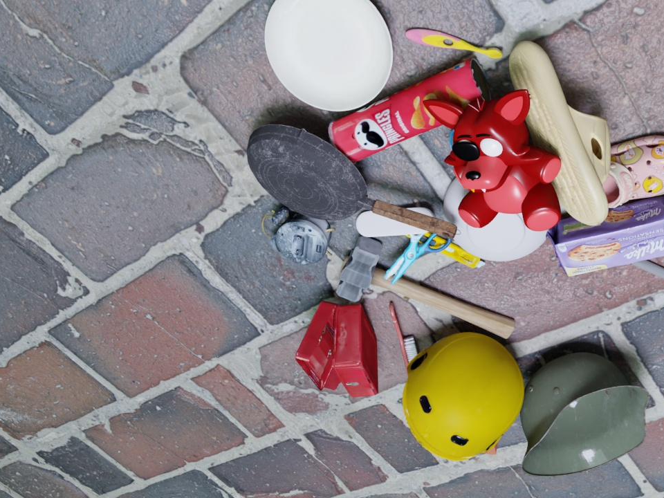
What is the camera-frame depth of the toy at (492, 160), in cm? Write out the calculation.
Opposite edges: (526, 90), (526, 227)
Real size across the view ≈ 18.2 cm
Size in pixels = 227 - 90 = 137 px
Focal length ≈ 630 px
Distance from the camera = focal length * real size / size in pixels = 630 * 18.2 / 137 = 83.7 cm
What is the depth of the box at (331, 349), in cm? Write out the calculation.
Opposite edges: (353, 303), (353, 397)
Real size across the view ≈ 16.9 cm
Size in pixels = 397 - 303 = 94 px
Distance from the camera = focal length * real size / size in pixels = 630 * 16.9 / 94 = 113.3 cm
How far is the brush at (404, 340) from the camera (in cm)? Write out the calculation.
Opposite edges: (390, 301), (407, 364)
Real size across the view ≈ 12.4 cm
Size in pixels = sqrt((407 - 390)^2 + (364 - 301)^2) = 65 px
Distance from the camera = focal length * real size / size in pixels = 630 * 12.4 / 65 = 120.2 cm
